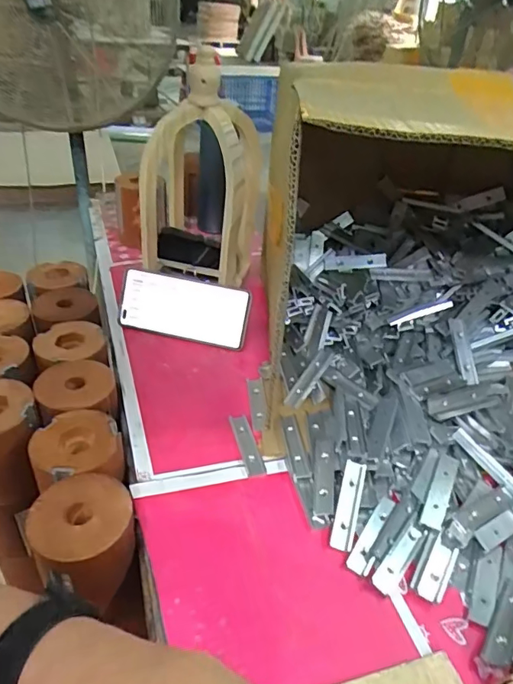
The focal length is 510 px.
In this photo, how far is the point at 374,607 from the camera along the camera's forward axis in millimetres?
389

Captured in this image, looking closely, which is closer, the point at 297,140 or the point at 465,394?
the point at 297,140

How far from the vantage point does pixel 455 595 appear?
1.325ft

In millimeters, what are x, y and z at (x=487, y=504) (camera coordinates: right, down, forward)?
(204, 143, 452)

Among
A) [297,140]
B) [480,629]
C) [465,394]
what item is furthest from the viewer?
[465,394]

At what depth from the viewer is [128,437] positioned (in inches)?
20.09

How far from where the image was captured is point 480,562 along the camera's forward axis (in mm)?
428

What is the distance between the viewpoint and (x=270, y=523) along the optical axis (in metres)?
0.450

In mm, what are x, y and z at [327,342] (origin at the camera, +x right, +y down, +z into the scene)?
(83, 0, 602)

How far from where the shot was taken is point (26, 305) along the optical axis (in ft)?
2.069

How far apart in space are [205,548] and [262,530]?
52mm

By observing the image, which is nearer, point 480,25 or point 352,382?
point 352,382

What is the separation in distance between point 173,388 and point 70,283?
0.230 meters

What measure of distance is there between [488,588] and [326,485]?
15.0 cm

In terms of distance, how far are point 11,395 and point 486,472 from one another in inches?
18.60

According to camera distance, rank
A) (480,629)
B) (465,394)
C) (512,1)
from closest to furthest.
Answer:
1. (480,629)
2. (465,394)
3. (512,1)

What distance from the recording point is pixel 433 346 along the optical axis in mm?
638

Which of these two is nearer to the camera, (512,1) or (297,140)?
(297,140)

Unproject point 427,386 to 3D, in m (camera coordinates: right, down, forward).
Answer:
(0.184, 0.048, 0.551)

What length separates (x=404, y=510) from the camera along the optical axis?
0.455 m

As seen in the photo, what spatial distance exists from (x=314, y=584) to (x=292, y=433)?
0.519 feet

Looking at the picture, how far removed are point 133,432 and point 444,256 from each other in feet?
1.447

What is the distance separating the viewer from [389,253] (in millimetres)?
682
